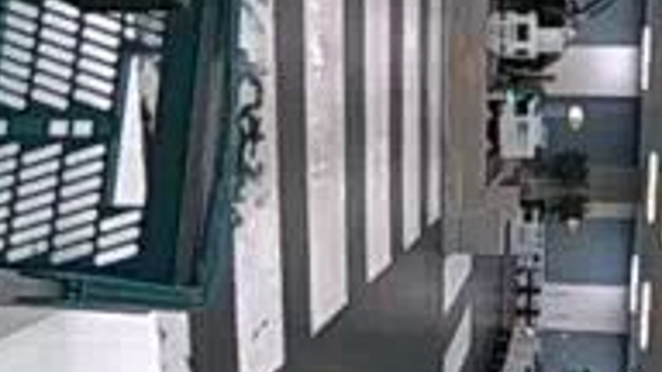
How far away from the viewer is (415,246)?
5503 mm

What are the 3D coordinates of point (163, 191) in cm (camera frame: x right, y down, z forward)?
(-8.8, 0.3, 42.9)

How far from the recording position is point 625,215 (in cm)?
1246.0

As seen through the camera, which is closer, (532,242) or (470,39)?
(470,39)

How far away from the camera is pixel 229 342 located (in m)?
2.57

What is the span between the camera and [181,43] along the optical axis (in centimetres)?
43.8

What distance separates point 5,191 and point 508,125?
8.81m

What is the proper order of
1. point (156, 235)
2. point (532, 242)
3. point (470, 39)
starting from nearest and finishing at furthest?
point (156, 235), point (470, 39), point (532, 242)

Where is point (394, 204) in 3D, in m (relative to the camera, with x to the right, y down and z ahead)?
(0.427, 0.126, 4.870)

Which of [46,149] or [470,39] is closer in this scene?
[46,149]

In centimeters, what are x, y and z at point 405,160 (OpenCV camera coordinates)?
(51.3, -17.2, 505.6)

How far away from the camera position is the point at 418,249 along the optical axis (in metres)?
5.71

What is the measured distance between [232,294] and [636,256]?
11.29 metres

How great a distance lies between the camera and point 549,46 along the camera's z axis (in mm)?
9474

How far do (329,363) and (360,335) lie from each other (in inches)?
20.07

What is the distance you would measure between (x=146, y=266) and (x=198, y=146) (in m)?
0.07

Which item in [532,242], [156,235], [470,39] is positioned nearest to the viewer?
[156,235]

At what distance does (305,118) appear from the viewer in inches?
126.33

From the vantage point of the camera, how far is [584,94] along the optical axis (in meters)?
12.57

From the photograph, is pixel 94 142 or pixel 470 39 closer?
pixel 94 142

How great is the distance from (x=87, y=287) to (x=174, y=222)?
4.06 inches

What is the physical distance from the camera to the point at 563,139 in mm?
12778

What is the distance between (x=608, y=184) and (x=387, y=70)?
9.16m
